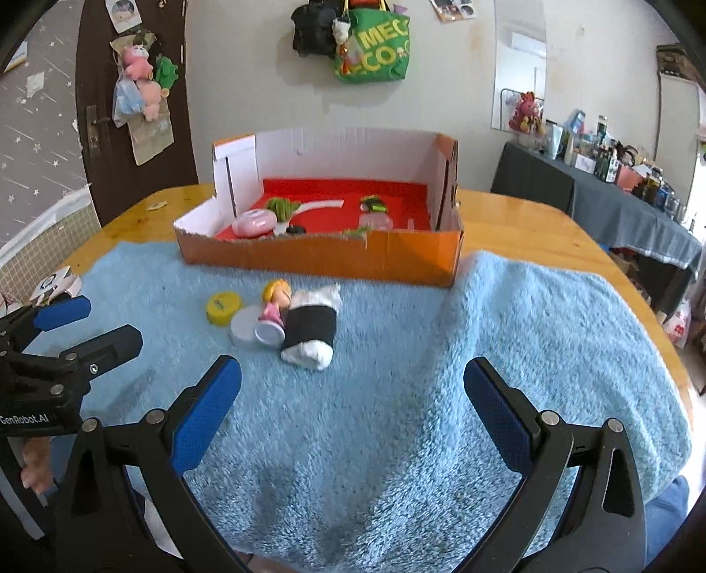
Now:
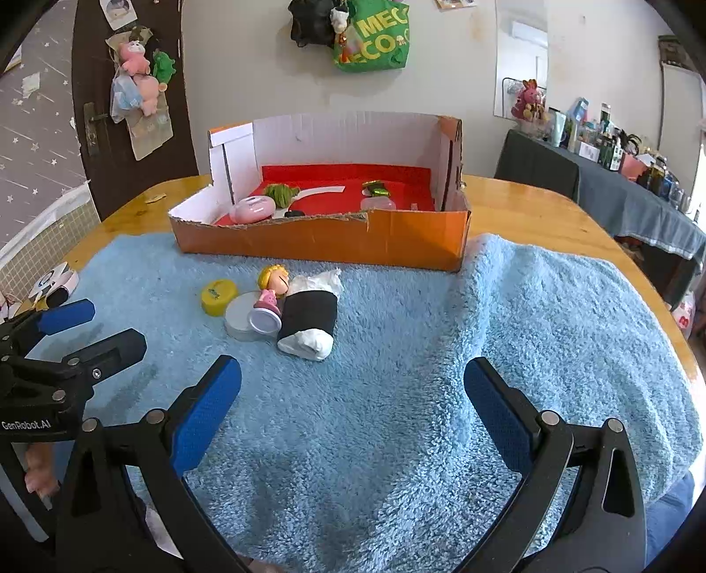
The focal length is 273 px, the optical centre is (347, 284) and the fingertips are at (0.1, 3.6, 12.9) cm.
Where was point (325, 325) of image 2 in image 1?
[326, 337]
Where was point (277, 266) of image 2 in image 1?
[280, 281]
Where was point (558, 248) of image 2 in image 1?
[550, 263]
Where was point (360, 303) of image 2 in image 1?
[358, 316]
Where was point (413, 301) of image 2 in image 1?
[407, 316]
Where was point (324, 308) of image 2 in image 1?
[325, 321]
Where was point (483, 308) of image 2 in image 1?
[473, 323]
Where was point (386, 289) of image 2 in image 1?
[382, 304]
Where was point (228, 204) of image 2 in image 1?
[230, 216]
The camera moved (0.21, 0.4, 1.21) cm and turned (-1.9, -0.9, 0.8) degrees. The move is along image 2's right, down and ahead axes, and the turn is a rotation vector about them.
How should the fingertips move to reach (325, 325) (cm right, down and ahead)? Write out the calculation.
In image 1: (326, 337)
Lens distortion: small
With the camera's turn undone = (326, 337) rotated by (1.9, 0.9, -0.8) degrees = (331, 328)
Parallax in x = 331 - 325 = 6 px, too small to triangulate
Depth by eye ≈ 14.6 cm
Right of the camera = (x - centre x) * depth / focal length = (325 - 347) * 14.6 / 273 = -1.2 cm
Down from the camera = (y - centre y) * depth / focal length = (325 - 284) * 14.6 / 273 = 2.2 cm
From the fingertips = (right, down, depth) - fingertips = (-1.2, 2.2, 14.6) - (0.1, 3.6, 12.9) = (-1.3, -1.4, 1.7) cm
Would the fingertips close on that exact spot? no
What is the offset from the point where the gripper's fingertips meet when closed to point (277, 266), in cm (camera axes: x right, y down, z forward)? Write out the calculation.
In image 1: (280, 281)
Lens distortion: small
With the camera's turn undone = (280, 281) rotated by (1.9, 0.9, -0.8) degrees = (284, 273)
Parallax in x = 284 - 277 = 7 px, too small to triangulate
Depth by eye ≈ 17.4 cm
Right of the camera = (x - centre x) * depth / focal length = (277 - 347) * 17.4 / 273 = -4.5 cm
Down from the camera = (y - centre y) * depth / focal length = (266 - 284) * 17.4 / 273 = -1.1 cm
From the fingertips = (right, down, depth) - fingertips = (-4.5, -1.1, 17.4) - (0.1, 3.6, 12.9) = (-4.6, -4.7, 4.5) cm
Would the fingertips close on that exact spot? no
